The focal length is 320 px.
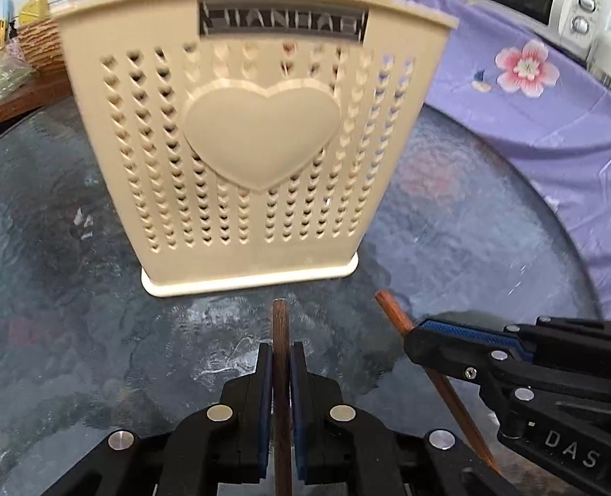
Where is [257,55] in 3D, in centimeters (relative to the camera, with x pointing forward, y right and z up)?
(8.7, -1.4, 6.1)

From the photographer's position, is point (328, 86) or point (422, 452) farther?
point (328, 86)

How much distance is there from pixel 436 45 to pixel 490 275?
0.620 ft

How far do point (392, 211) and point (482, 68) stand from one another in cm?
64.9

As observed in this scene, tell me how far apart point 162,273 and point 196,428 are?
110 millimetres

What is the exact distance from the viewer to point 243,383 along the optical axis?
0.312ft

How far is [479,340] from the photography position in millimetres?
114

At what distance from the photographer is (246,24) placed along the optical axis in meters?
0.078

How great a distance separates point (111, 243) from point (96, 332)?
6.9cm

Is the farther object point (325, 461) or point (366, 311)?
point (366, 311)

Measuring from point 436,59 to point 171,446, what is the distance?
0.150 m

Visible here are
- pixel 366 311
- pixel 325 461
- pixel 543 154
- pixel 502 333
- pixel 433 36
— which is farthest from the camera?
pixel 543 154

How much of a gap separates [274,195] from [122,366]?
0.118 meters

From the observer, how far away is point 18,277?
0.522ft

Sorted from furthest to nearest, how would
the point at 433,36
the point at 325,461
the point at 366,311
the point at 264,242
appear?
the point at 366,311 → the point at 264,242 → the point at 433,36 → the point at 325,461

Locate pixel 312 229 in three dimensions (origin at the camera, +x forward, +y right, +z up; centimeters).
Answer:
(16.1, 0.3, 0.9)

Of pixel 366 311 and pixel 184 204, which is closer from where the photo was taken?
pixel 184 204

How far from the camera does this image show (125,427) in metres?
0.119

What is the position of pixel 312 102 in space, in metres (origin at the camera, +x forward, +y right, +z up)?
(0.105, 0.003, 0.051)

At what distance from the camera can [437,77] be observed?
597 millimetres

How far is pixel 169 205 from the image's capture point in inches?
5.00

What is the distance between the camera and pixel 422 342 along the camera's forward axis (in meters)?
0.133

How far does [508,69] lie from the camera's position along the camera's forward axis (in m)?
0.552
